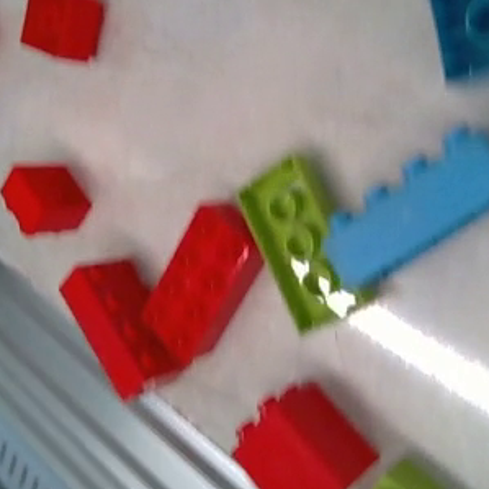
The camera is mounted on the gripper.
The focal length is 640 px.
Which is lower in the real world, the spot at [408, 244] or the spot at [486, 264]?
the spot at [486, 264]
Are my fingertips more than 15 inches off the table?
no
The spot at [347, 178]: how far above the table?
0.0 inches
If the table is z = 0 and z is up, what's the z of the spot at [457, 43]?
0.8 inches
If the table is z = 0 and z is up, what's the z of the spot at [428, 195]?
1.2 inches
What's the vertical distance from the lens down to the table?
8.8 inches
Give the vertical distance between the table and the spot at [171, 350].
0.7 inches
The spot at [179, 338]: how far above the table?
0.8 inches
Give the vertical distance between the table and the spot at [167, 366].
0.7 inches
